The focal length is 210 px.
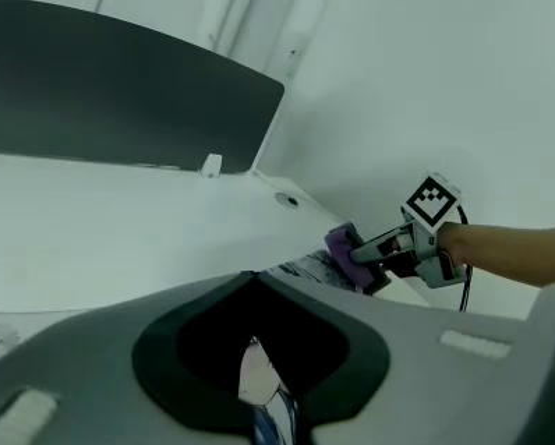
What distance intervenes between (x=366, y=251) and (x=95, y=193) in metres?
0.438

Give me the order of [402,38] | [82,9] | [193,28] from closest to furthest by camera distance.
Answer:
1. [82,9]
2. [193,28]
3. [402,38]

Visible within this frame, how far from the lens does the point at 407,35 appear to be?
359mm

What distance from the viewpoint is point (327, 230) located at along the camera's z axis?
50.7cm

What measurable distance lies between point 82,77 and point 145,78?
9.9 centimetres

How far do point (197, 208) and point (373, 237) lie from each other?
43.9cm

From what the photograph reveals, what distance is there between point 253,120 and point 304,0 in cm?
33.3

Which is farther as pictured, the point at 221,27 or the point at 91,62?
the point at 221,27

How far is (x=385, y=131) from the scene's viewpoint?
18.49 inches

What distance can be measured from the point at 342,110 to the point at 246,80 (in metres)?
0.306

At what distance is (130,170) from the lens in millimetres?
333

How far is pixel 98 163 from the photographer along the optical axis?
0.297 metres

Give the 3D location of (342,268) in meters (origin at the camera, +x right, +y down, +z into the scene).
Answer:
(0.123, 0.089, 0.405)

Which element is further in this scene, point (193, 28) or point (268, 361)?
point (193, 28)

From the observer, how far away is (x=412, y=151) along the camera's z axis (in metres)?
0.445

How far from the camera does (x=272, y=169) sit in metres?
0.695

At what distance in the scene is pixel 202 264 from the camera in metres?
0.274

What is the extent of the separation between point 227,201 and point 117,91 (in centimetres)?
28.5

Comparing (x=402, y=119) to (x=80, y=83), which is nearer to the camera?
(x=80, y=83)

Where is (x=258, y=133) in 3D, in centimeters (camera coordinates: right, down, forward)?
(-4.1, -20.5, 45.2)

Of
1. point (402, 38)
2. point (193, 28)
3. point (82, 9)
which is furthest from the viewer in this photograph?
point (402, 38)

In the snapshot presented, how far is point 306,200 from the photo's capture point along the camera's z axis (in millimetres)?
603

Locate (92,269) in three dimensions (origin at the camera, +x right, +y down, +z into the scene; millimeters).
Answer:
(-197, 63, 184)
